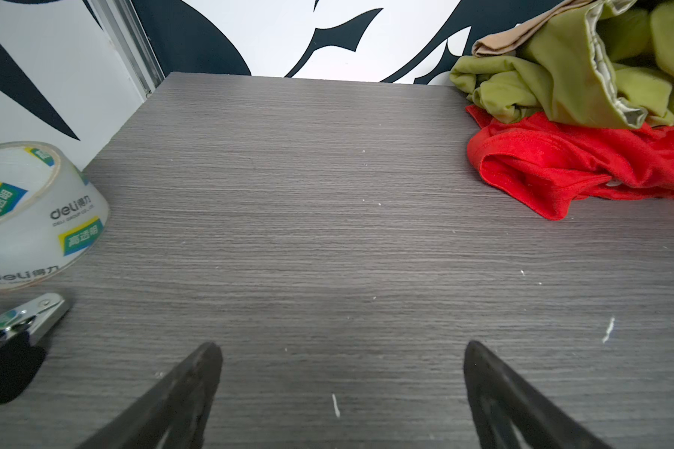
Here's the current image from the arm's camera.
Question: where is the red cloth @ (550, 162) relative to the beige cloth @ (495, 44) in camera left/right, up/down, forward/back terms? Give it in cm. Use signs: + is right and up and forward.
Answer: (0.6, -14.5, -6.9)

Question: In the image, does the gripper appear to the left of the olive-green cloth @ (562, 77)?
Answer: Yes.

Question: Answer down or up: on screen, which way is the red cloth @ (550, 162) from the olive-green cloth @ (562, 77)?
Answer: down

Question: Does pushing the gripper 30 centimetres ahead make its fingertips undershoot the olive-green cloth @ (562, 77)?
Answer: No.

